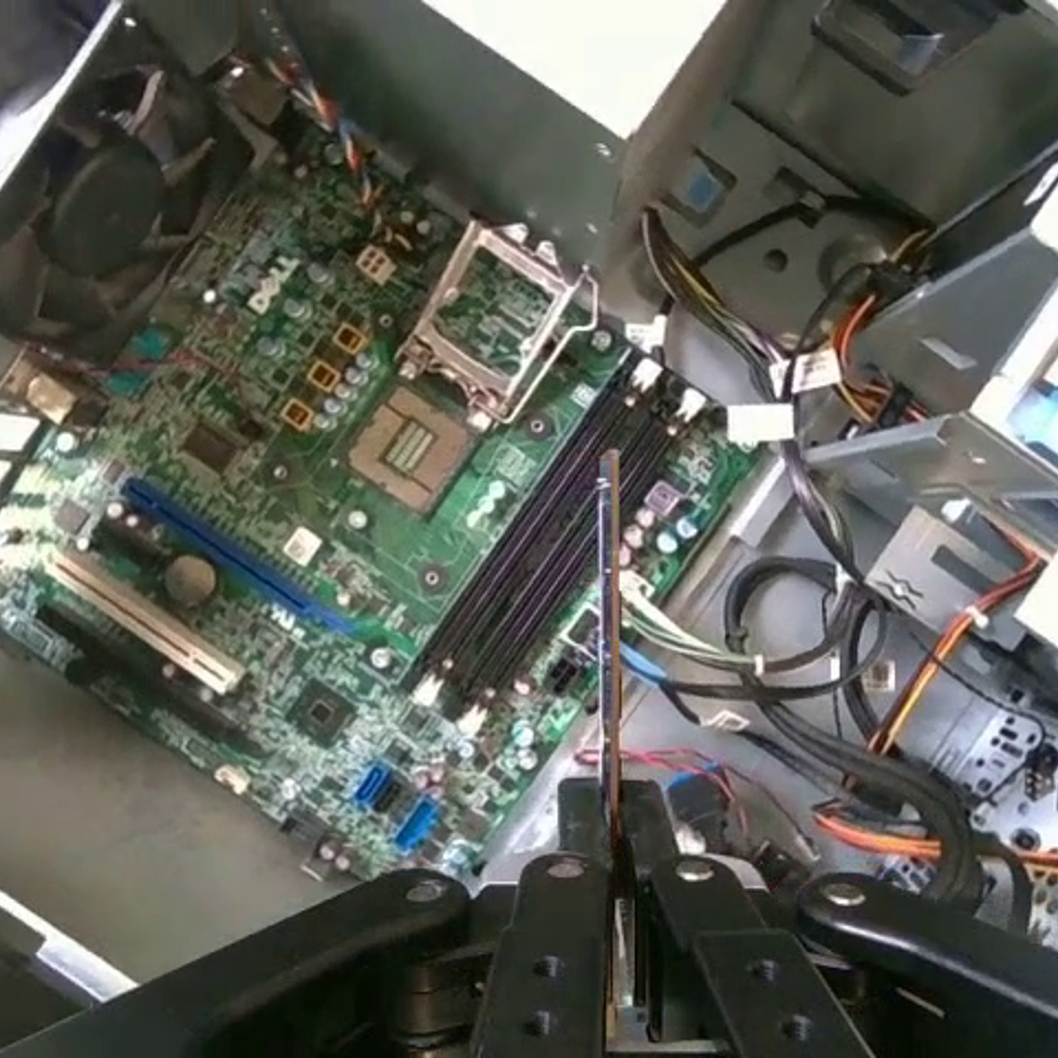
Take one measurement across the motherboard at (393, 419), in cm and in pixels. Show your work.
Real size: about 24.7 cm
Edges: (154, 735), (526, 245)
Size in pixels = sqrt((526 - 154)^2 + (735 - 245)^2) = 615 px
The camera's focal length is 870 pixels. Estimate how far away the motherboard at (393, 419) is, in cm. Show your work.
Distance from the camera = focal length * real size / size in pixels = 870 * 24.7 / 615 = 34.9 cm
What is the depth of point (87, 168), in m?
0.234
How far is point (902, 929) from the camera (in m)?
0.101
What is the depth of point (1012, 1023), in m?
0.088
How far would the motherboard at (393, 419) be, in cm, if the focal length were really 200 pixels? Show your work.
Distance from the camera = focal length * real size / size in pixels = 200 * 24.7 / 615 = 8.0 cm
